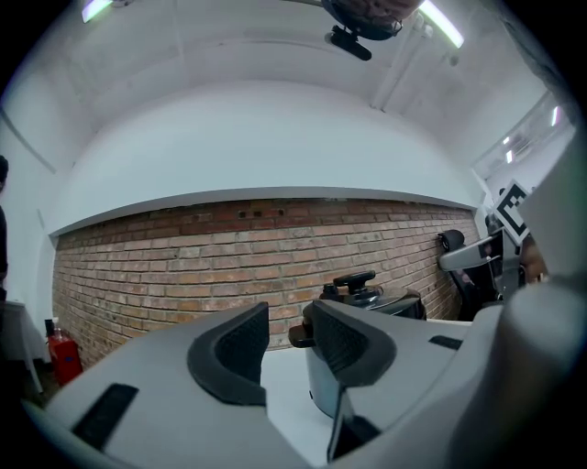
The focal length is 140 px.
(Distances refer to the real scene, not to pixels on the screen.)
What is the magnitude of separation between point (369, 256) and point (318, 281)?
0.302m

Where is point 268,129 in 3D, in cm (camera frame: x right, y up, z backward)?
(-12.6, 60.3, -69.1)

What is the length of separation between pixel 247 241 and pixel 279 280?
0.225 m

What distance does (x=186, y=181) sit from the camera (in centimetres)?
52.0

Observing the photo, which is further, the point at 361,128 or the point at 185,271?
the point at 361,128

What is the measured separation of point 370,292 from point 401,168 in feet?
3.243

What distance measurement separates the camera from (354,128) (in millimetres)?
841

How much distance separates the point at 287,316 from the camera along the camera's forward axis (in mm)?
511

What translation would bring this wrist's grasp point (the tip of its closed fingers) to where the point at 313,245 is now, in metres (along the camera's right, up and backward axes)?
(0.100, -0.002, -0.527)

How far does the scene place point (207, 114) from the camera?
2.371ft

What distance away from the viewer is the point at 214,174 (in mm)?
547

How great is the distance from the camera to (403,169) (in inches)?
29.97

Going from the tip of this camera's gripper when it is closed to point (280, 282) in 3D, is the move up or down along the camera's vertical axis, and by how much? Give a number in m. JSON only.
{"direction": "down", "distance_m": 0.154}

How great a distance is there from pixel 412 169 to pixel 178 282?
1.623 m

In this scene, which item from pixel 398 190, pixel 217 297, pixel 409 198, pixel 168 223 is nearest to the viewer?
pixel 217 297

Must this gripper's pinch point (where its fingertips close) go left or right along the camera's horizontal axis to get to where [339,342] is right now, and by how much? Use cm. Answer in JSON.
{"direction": "right", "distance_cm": 2.4}

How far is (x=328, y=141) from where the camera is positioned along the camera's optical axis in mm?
716

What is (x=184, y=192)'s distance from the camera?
503 mm

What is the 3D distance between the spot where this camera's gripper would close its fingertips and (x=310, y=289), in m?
0.495

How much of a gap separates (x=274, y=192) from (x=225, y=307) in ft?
1.742

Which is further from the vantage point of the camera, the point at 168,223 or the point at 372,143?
the point at 372,143

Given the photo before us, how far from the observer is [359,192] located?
25.99 inches

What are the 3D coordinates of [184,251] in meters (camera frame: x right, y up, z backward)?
(-0.492, -0.086, -0.558)

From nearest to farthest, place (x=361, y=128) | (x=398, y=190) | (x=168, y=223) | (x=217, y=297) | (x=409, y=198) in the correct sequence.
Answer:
(x=217, y=297) < (x=168, y=223) < (x=398, y=190) < (x=409, y=198) < (x=361, y=128)

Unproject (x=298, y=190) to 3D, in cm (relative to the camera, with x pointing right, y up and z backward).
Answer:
(3.8, 19.1, -59.8)

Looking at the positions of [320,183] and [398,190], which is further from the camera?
[398,190]

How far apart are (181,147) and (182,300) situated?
0.808 meters
